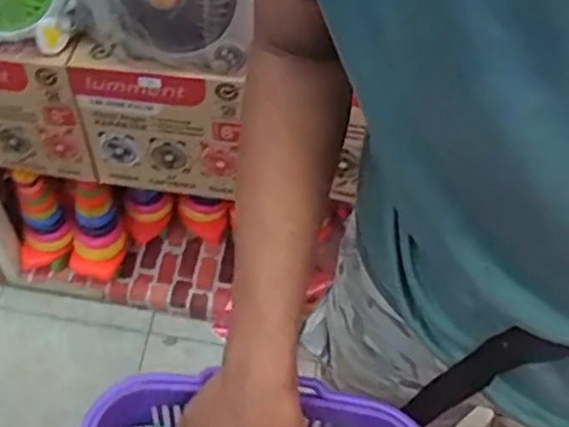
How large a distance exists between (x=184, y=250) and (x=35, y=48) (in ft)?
2.48

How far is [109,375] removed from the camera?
4.751 ft

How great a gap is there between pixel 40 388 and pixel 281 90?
47.81 inches

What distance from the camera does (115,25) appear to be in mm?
852

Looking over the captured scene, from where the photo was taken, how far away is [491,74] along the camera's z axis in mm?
283

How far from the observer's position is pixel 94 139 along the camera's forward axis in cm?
102.6

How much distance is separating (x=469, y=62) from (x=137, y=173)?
87.6 centimetres

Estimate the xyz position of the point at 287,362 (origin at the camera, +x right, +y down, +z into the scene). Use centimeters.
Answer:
(0.1, 10.6, 46.2)

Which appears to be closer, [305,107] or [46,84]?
[305,107]

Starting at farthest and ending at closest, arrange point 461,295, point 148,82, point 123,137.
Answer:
1. point 123,137
2. point 148,82
3. point 461,295

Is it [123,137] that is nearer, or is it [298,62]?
[298,62]

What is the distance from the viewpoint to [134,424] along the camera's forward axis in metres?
0.55

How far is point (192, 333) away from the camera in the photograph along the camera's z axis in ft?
4.94

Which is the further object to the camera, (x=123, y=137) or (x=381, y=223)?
(x=123, y=137)

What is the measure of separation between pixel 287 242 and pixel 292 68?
0.12m

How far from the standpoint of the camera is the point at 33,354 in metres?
1.47

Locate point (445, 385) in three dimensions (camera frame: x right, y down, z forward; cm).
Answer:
(11.8, 12.9, 50.4)

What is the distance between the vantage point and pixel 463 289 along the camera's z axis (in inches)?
17.15

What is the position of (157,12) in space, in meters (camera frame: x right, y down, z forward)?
(-0.170, -0.268, 0.826)

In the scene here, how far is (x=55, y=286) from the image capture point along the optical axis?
151.2 cm

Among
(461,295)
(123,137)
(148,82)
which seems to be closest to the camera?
(461,295)

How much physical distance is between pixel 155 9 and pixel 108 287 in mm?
850

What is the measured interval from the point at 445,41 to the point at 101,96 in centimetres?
74.7
